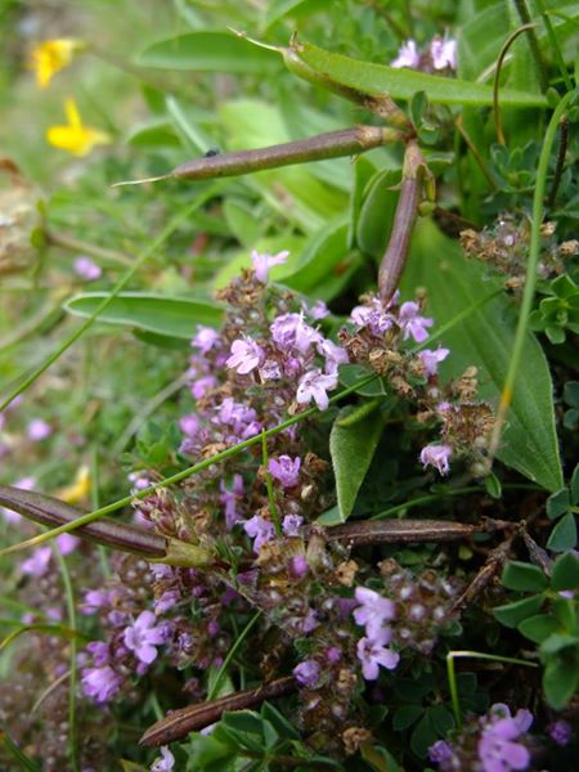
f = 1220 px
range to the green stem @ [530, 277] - 12.8 centimetres
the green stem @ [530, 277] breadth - 0.1 centimetres
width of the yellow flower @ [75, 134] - 1.2 centimetres
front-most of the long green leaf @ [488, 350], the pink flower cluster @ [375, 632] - the pink flower cluster
